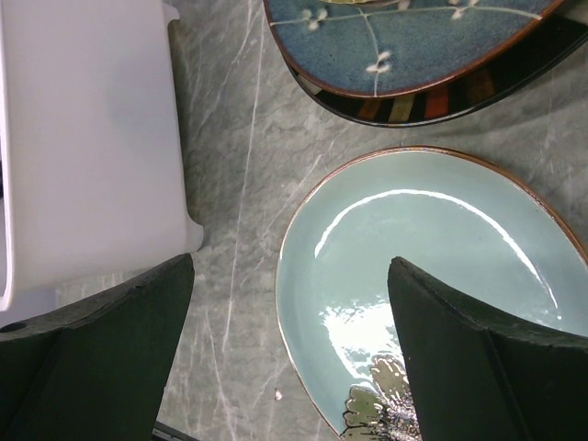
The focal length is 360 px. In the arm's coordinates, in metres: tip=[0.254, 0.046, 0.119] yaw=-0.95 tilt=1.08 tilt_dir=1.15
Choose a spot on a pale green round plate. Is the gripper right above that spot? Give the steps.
Pale green round plate: at (442, 209)
Going straight down, the gripper lands at: (410, 246)
Gap right in the picture ≈ 0.020 m
Gap up in the picture ≈ 0.024 m
Picture right, in the arm's axes = (cos(yaw), sin(yaw)) = (cos(-0.95), sin(-0.95)) = (0.582, -0.813)
Picture up, in the arm's axes = (-sin(yaw), cos(yaw)) = (0.813, 0.582)
Move = gap right × picture right + gap up × picture up = 0.020 × (0.582, -0.813) + 0.024 × (0.813, 0.582) = (0.031, -0.002) m
Target = tip + move = (0.254, 0.046) + (0.031, -0.002) = (0.285, 0.044) m
Distance to move = √(0.031² + (-0.002)²) = 0.031 m
Lined up (within 0.02 m)? 0.031 ≥ 0.02, so no
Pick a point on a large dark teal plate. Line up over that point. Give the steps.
Large dark teal plate: at (390, 50)
Going straight down, the gripper lands at: (410, 246)
Gap right in the picture ≈ 0.005 m (measured in the arm's xy plane; from this camera angle, the point appears left of the landing spot)
Gap up in the picture ≈ 0.110 m
Picture right, in the arm's axes = (cos(yaw), sin(yaw)) = (cos(-0.95), sin(-0.95)) = (0.582, -0.813)
Picture up, in the arm's axes = (-sin(yaw), cos(yaw)) = (0.813, 0.582)
Move = gap right × picture right + gap up × picture up = 0.005 × (0.582, -0.813) + 0.110 × (0.813, 0.582) = (0.092, 0.060) m
Target = tip + move = (0.254, 0.046) + (0.092, 0.060) = (0.346, 0.106) m
Distance to move = √(0.092² + 0.060²) = 0.110 m
Lined up before moving (within 0.02 m)? 0.110 ≥ 0.02, so no
